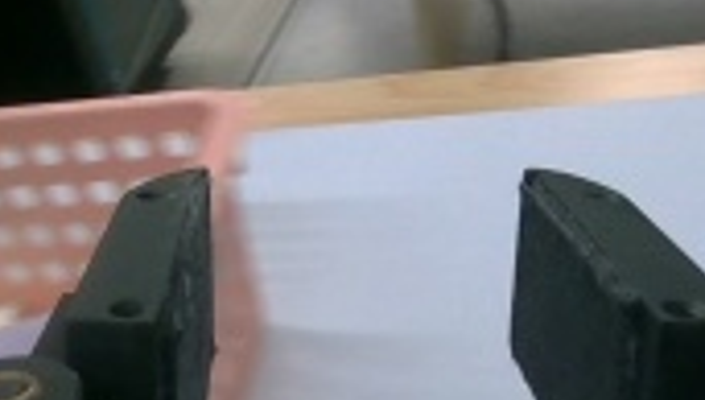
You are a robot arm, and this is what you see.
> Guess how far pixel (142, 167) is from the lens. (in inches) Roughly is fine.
I'd say 11 in.
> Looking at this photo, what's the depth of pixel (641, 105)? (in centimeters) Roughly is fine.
Estimated at 36 cm.
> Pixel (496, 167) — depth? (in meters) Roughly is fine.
I'd say 0.34 m.
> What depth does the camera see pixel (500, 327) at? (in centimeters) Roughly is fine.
I'd estimate 27 cm.
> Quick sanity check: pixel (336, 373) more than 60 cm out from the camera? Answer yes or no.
no
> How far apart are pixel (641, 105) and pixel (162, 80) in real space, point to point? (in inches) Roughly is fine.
roughly 71 in
